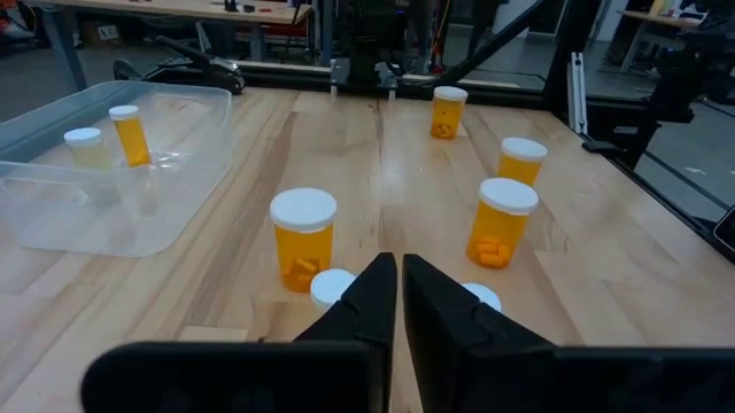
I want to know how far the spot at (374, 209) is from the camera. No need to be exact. The camera is 15 inches from the spot at (374, 209).
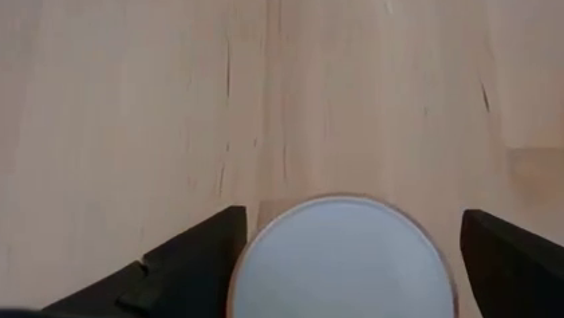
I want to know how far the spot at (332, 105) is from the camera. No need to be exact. The camera is 7 inches from the spot at (332, 105).
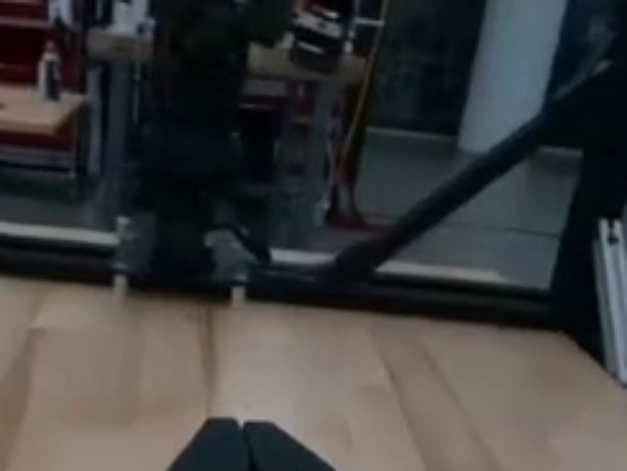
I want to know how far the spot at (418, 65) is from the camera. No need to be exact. The camera is 204 inches from the spot at (418, 65).
